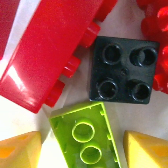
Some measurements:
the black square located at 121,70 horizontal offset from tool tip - 1.8 cm right.
